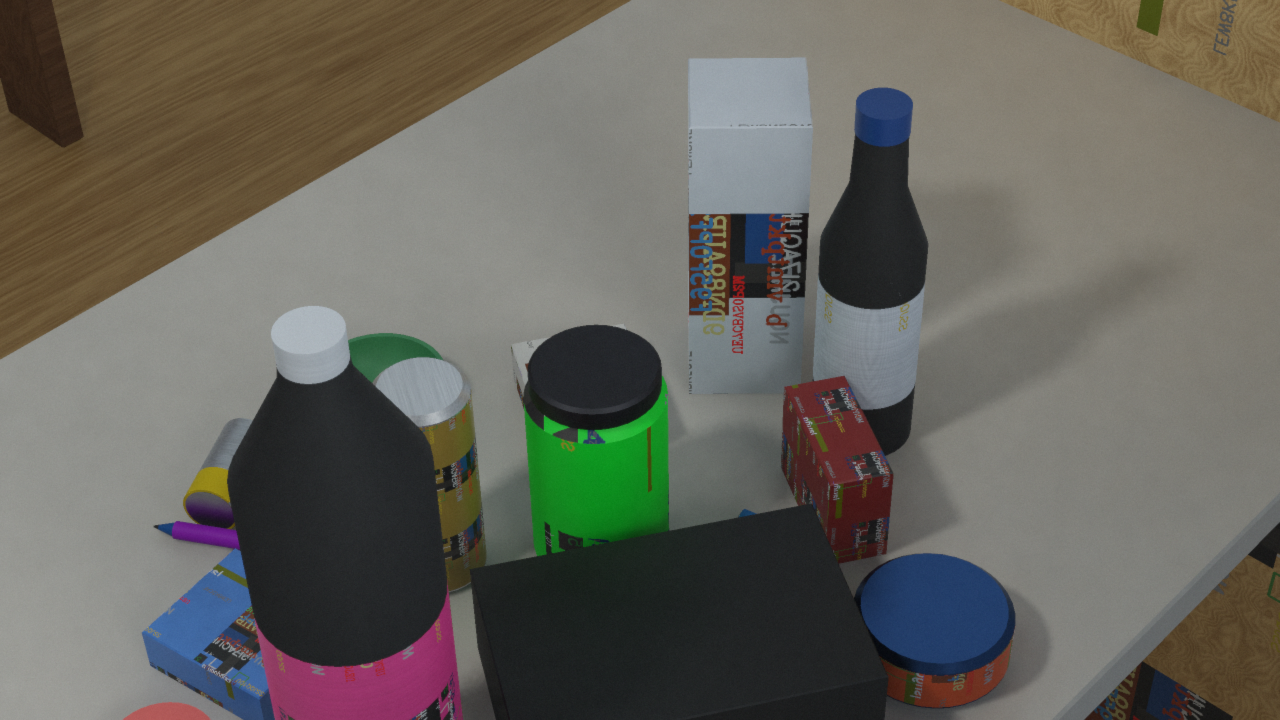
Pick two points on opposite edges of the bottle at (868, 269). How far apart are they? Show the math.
Physical span ~ 5.8 cm
Endpoints: (819, 266), (925, 274)
Span in the image = sqrt((925 - 819)**2 + (274 - 266)**2) = 106 px
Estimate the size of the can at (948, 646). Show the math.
Physical span ~ 8.5 cm
Endpoints: (917, 554), (968, 702)
Span in the image = sqrt((968 - 917)**2 + (702 - 554)**2) = 157 px
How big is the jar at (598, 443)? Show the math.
Physical span ~ 11.7 cm
Endpoints: (590, 325), (606, 542)
Span in the image = sqrt((606 - 590)**2 + (542 - 325)**2) = 218 px
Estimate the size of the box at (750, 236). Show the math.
Physical span ~ 20.8 cm
Endpoints: (750, 58), (750, 393)
Span in the image = 393 - 58 = 335 px
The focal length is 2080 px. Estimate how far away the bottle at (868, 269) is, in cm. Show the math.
Distance = focal length * physical span / span in the image = 2080 * 5.8 / 106 = 113.8 cm
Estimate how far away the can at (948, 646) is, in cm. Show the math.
Distance = focal length * physical span / span in the image = 2080 * 8.5 / 157 = 112.6 cm
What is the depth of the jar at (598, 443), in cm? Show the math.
Distance = focal length * physical span / span in the image = 2080 * 11.7 / 218 = 111.6 cm
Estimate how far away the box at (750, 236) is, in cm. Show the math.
Distance = focal length * physical span / span in the image = 2080 * 20.8 / 335 = 129.1 cm
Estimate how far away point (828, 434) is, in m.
1.144
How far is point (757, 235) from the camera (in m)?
1.184
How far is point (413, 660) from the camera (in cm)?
92.2
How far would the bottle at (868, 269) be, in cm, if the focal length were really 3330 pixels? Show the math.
Distance = focal length * physical span / span in the image = 3330 * 5.8 / 106 = 182.2 cm
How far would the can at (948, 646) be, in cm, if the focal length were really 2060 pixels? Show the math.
Distance = focal length * physical span / span in the image = 2060 * 8.5 / 157 = 111.5 cm
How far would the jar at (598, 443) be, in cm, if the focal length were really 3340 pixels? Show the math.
Distance = focal length * physical span / span in the image = 3340 * 11.7 / 218 = 179.3 cm
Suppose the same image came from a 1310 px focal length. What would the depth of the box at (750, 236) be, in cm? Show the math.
Distance = focal length * physical span / span in the image = 1310 * 20.8 / 335 = 81.3 cm
